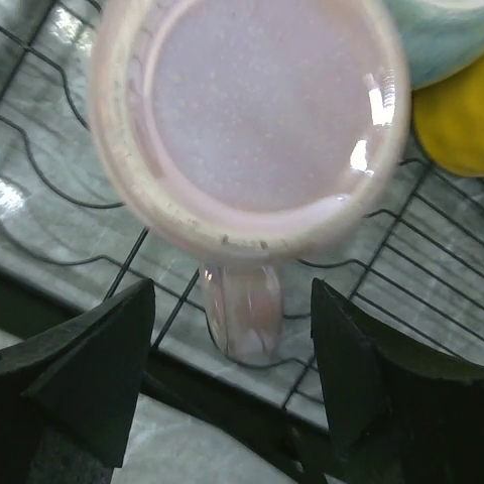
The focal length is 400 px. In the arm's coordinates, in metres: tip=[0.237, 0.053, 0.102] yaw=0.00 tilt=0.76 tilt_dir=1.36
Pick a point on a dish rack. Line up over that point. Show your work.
Dish rack: at (16, 206)
Where the gripper would land: (207, 249)
Gap right in the image ~ -0.105 m
Gap up in the image ~ 0.028 m
Image right, in the arm's axes = (cos(yaw), sin(yaw)) = (cos(0.00), sin(0.00)) = (1.000, 0.000)
Image up, in the arm's axes = (-sin(yaw), cos(yaw)) = (0.000, 1.000)
Move = gap right * image right + gap up * image up = -0.105 * (1.000, 0.000) + 0.028 * (0.000, 1.000) = (-0.105, 0.028) m
Goal = tip + move = (0.237, 0.053) + (-0.105, 0.028) = (0.132, 0.081) m
Length of the move = sqrt((-0.105)**2 + 0.028**2) = 0.109 m
Lined up to begin with (within 0.02 m)? 0.109 >= 0.02, so no
